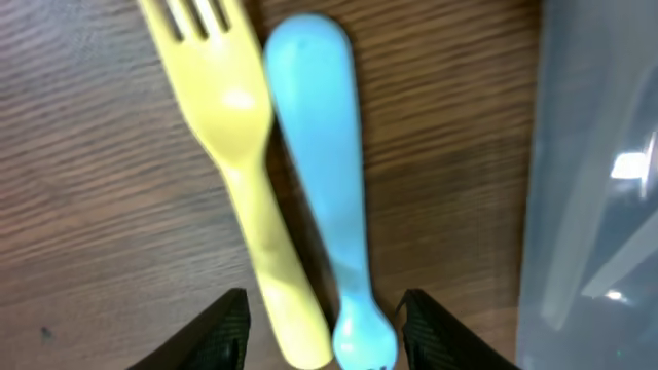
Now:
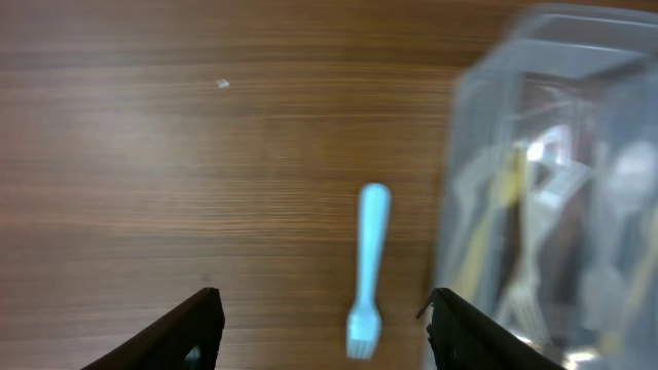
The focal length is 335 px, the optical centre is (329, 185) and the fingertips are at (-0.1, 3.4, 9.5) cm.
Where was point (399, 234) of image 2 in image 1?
[418, 147]
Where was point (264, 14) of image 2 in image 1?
out of view
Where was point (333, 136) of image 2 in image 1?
out of view
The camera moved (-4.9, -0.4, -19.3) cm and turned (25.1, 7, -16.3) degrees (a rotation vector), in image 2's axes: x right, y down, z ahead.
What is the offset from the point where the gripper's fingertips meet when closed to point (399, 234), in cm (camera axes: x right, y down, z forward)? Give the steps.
Same point in image 1: (418, 147)
Lens distortion: small
Without the rotation = (418, 147) rotated by (-25.1, -7, 16.3) degrees = (365, 318)
Disparity in y = 318 - 234 = 84 px
Pixels from centre = 318 - 185 = 133 px
Depth = (focal length · move down - pixels from centre · move ahead) / disparity = (335 · (-0.4) - 133 · (-19.3)) / 84 = (-134 - (-2566.9)) / 84 = 2432.9 / 84 = 29.0 cm
Right of the camera = (x - centre x) · depth / focal length = (399 - 329) · 29.0 / 335 = 6.1 cm
Down from the camera = (y - centre y) · depth / focal length = (234 - 185) · 29.0 / 335 = 4.2 cm
From the fingertips = (right, down, depth) - fingertips = (6.1, 4.2, 29.0) - (-0.1, 3.4, 9.5) = (6.2, 0.8, 19.5) cm
If I closed now, would that point be between the fingertips? no
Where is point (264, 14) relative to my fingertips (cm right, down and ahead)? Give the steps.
Same point in image 1: out of view, so can't triangulate
Depth by eye ≈ 27.6 cm
Right of the camera = (x - centre x) · depth / focal length = (264 - 329) · 27.6 / 335 = -5.4 cm
Down from the camera = (y - centre y) · depth / focal length = (14 - 185) · 27.6 / 335 = -14.1 cm
From the fingertips = (right, down, depth) - fingertips = (-5.4, -14.1, 27.6) - (-0.1, 3.4, 9.5) = (-5.3, -17.5, 18.1) cm
If I closed now, would that point be between the fingertips? no
